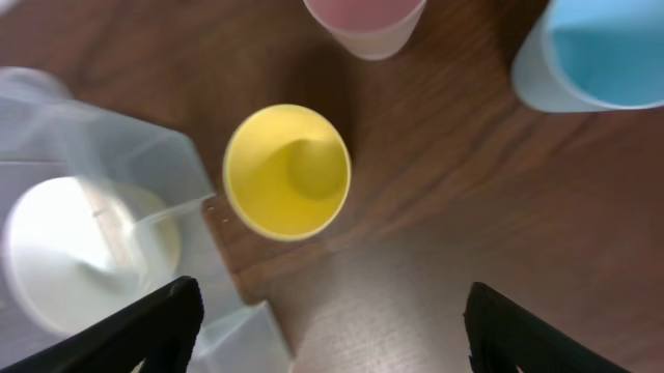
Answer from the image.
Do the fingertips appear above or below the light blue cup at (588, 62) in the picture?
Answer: below
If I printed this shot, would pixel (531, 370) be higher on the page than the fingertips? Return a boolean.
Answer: false
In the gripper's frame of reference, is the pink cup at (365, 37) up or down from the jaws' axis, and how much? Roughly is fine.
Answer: 0.07 m up
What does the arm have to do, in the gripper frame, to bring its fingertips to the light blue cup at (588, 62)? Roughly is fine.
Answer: 0.18 m to the right, then 0.05 m up, then 0.17 m forward
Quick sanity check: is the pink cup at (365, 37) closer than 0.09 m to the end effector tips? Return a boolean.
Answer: false
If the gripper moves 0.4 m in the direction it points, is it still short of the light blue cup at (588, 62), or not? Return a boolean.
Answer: false
